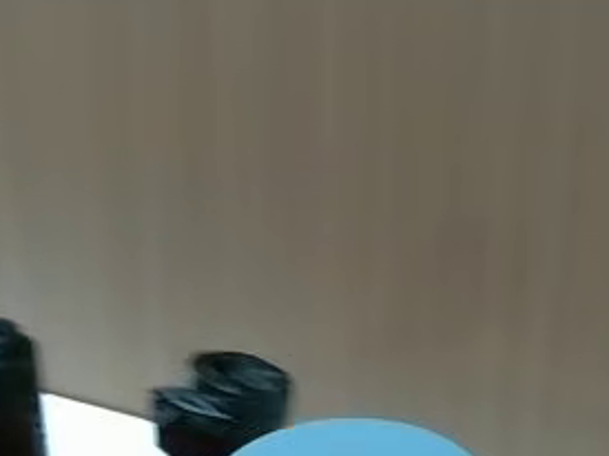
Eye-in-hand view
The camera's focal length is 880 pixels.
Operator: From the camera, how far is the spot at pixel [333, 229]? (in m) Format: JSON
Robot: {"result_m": 0.522}
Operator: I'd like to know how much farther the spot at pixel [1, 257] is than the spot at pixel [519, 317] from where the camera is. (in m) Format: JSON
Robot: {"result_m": 0.164}
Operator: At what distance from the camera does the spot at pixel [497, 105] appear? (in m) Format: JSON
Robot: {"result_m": 0.457}
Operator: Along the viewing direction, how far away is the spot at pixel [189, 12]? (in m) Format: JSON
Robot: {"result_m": 0.521}
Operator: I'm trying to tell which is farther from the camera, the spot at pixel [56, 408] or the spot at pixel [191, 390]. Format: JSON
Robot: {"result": "spot at pixel [56, 408]"}
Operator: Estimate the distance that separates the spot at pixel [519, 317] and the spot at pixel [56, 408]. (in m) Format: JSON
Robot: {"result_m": 0.356}
